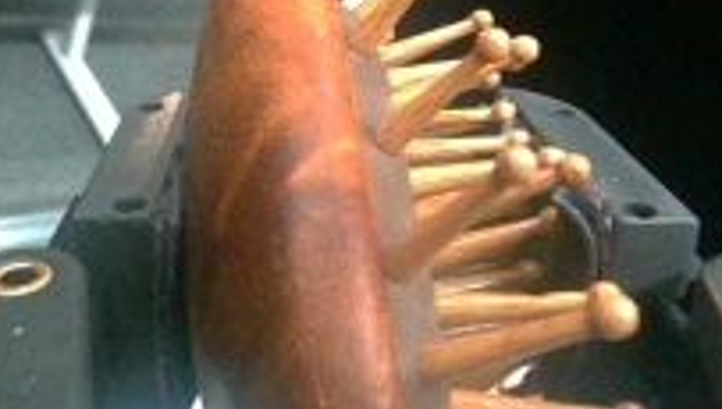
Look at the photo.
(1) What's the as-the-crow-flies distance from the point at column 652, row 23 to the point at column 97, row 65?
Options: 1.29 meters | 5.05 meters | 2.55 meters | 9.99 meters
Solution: 1.29 meters
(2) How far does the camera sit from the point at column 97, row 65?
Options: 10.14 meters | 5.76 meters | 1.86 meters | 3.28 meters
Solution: 1.86 meters
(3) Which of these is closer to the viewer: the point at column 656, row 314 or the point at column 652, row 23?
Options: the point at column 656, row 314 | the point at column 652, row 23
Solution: the point at column 656, row 314
